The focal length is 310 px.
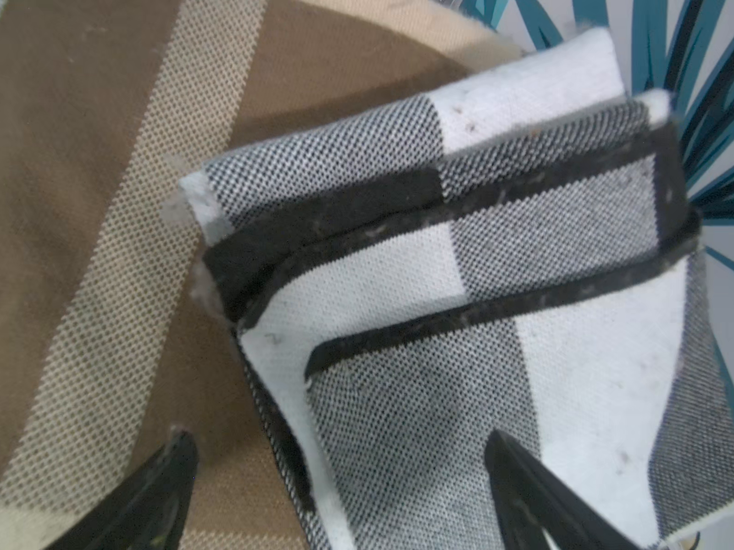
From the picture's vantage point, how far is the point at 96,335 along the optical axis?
0.091 metres

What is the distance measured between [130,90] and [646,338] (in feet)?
0.651

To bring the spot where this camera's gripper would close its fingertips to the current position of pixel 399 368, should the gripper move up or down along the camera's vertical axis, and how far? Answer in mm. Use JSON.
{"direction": "up", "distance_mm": 23}

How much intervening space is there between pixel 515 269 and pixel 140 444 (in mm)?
130

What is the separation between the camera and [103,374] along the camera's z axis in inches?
3.56

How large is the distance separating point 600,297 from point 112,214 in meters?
0.166

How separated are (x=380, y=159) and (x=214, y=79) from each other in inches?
2.65

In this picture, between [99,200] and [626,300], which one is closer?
[99,200]

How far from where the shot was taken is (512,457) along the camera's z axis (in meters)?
0.086

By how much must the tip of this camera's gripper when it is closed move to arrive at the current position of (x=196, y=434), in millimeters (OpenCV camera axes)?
(-48, -1, 1)

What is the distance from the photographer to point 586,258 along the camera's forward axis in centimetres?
10.9

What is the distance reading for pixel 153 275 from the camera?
0.098m

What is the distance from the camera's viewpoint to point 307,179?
89mm

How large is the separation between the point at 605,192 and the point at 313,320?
0.102m

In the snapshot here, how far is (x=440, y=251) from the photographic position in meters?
0.098

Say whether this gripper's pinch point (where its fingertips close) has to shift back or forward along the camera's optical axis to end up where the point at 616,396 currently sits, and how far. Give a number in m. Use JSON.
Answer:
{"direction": "forward", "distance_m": 0.024}

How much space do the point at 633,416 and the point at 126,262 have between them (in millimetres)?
185

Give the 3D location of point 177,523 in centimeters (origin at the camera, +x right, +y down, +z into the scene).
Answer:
(-5.2, 6.4, 8.1)

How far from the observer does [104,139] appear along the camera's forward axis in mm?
95

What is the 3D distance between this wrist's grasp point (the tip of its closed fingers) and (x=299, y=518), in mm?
28

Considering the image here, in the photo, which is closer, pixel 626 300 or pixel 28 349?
pixel 28 349

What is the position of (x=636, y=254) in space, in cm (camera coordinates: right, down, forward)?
(9.1, -0.7, 11.4)

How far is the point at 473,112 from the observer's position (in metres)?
0.100

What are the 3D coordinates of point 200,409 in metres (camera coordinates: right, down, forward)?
(-0.055, 0.041, 0.098)

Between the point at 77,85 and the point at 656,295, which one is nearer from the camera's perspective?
the point at 77,85
